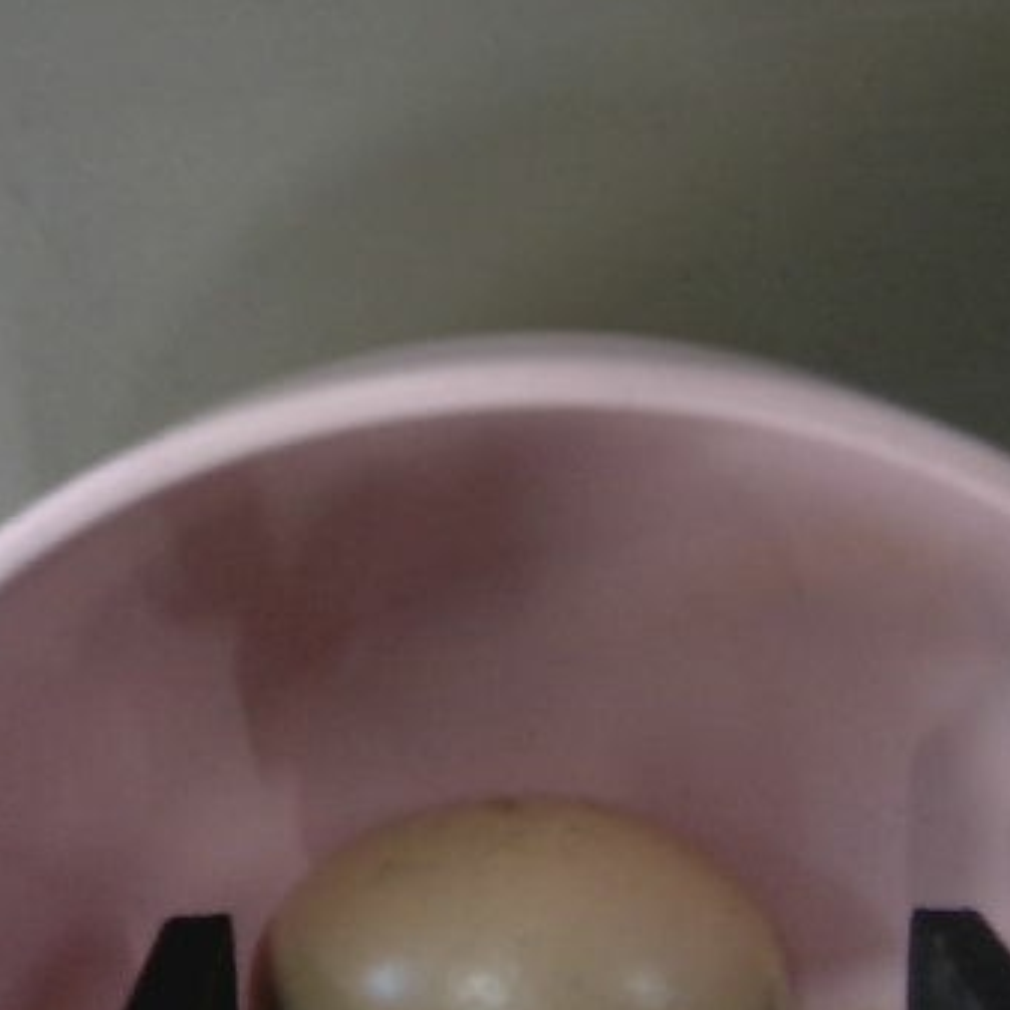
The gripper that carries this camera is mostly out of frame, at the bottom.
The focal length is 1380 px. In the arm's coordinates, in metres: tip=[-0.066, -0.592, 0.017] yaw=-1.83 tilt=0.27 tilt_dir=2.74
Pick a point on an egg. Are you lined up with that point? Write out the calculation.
Egg: at (527, 984)
Going straight down, the gripper lands at: (566, 970)
Gap right in the image ~ -0.005 m
Gap up in the image ~ 0.014 m
Image right, in the arm's axes = (cos(yaw), sin(yaw)) = (cos(-1.83), sin(-1.83)) = (-0.256, -0.967)
Image up, in the arm's axes = (-sin(yaw), cos(yaw)) = (0.967, -0.256)
Move = gap right * image right + gap up * image up = -0.005 * (-0.256, -0.967) + 0.014 * (0.967, -0.256) = (0.015, 0.001) m
Target = tip + move = (-0.066, -0.592) + (0.015, 0.001) = (-0.051, -0.591) m
Distance to move = sqrt(0.015**2 + 0.001**2) = 0.015 m
Lined up (within 0.02 m)? 0.015 < 0.02, so yes
